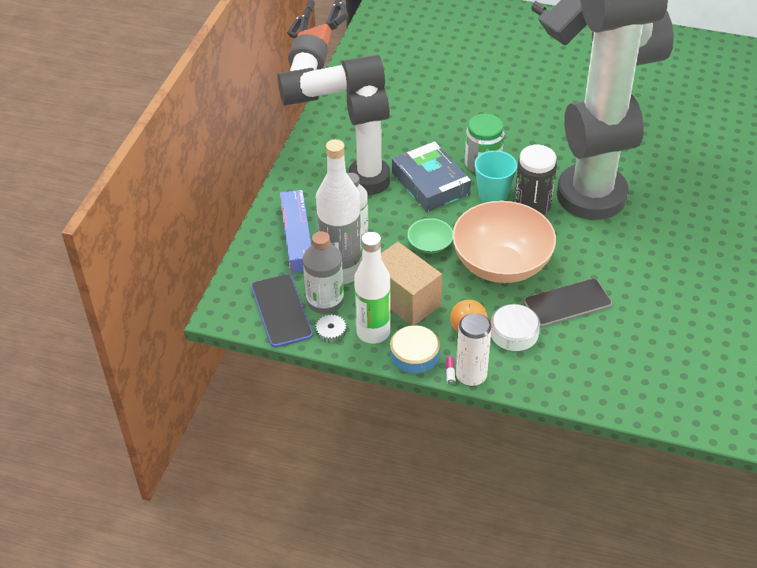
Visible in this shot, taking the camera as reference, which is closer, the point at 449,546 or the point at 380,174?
the point at 380,174

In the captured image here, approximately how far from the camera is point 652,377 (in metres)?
1.965

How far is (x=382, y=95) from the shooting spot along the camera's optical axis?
213.4cm

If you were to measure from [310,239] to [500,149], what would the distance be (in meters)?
0.430

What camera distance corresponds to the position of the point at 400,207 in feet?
7.392

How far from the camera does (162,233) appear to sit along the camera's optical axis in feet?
7.538

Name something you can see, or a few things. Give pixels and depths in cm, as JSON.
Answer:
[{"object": "box", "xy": [430, 177], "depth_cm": 225.2}]

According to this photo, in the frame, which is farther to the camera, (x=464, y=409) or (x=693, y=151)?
(x=464, y=409)

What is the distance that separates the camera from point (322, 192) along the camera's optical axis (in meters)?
1.981

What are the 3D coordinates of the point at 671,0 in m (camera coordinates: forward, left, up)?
(2.607, -0.661, 0.639)

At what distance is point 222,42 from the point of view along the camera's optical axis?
2.393m

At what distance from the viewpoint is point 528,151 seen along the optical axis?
2.165 metres

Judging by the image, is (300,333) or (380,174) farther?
(380,174)

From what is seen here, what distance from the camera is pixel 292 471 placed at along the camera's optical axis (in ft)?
8.490

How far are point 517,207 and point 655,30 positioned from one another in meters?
0.399

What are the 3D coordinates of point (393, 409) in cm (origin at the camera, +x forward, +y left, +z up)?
(270.0, -3.6, -29.2)

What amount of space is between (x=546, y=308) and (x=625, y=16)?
20.46 inches

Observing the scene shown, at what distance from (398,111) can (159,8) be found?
5.409 ft
